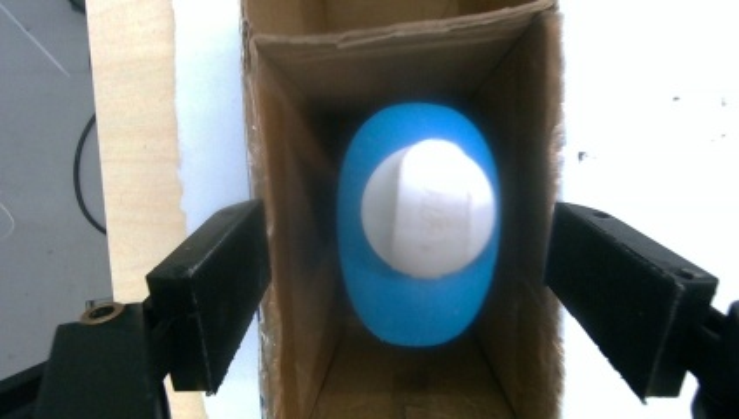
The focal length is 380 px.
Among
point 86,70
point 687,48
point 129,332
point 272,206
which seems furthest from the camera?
point 86,70

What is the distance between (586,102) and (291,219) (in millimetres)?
238

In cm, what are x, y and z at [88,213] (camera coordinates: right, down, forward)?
(-63.9, 1.1, 85.4)

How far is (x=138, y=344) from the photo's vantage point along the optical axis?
0.058 meters

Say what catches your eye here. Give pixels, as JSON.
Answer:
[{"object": "blue bottle", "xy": [419, 222]}]

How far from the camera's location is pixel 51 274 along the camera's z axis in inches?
34.12

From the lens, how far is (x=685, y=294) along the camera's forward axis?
63 mm

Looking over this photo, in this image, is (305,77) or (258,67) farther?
(305,77)

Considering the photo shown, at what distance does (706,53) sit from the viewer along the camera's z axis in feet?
0.858

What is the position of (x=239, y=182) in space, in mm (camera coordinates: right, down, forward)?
(-95, -20, 279)

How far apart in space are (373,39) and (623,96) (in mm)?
235

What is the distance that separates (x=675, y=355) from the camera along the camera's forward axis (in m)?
0.067

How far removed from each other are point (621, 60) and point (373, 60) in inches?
8.95

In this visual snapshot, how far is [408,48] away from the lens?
0.127 meters

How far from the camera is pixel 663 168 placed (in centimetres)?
26.6

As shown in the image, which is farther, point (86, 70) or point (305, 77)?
point (86, 70)

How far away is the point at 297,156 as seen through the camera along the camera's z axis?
150mm

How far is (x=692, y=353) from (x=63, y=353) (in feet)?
0.340
